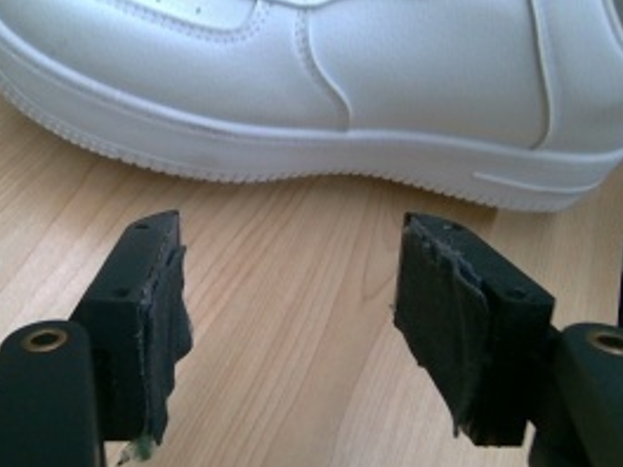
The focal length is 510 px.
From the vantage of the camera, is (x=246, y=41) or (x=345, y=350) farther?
(x=345, y=350)

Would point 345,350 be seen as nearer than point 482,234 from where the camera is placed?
Yes

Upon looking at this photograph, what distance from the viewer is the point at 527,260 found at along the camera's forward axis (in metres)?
0.282

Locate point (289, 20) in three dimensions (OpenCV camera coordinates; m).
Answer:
(-0.008, -0.071, 0.171)

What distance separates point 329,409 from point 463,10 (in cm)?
14.8

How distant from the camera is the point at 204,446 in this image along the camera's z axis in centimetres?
16.7

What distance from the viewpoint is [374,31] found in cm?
18.0

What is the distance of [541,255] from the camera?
28.9 centimetres

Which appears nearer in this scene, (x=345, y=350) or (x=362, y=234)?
(x=345, y=350)

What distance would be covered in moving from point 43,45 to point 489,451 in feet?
0.747

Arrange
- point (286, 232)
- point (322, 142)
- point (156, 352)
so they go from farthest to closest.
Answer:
point (286, 232) → point (322, 142) → point (156, 352)

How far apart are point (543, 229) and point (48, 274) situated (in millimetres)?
255

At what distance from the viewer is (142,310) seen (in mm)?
71

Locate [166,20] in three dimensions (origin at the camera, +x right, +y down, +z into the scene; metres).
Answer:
(-0.047, -0.070, 0.163)

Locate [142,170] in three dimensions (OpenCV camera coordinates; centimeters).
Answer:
(-7.1, -2.6, 20.8)

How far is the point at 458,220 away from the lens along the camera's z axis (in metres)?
0.275

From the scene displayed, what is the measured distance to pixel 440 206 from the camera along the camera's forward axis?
0.898 feet

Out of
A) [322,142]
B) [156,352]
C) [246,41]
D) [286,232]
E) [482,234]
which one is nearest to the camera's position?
[156,352]

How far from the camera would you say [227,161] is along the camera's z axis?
19.5 centimetres

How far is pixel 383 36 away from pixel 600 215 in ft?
0.707

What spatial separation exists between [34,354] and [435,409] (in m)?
0.183

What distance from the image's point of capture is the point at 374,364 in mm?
211

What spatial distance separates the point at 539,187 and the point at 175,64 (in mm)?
164
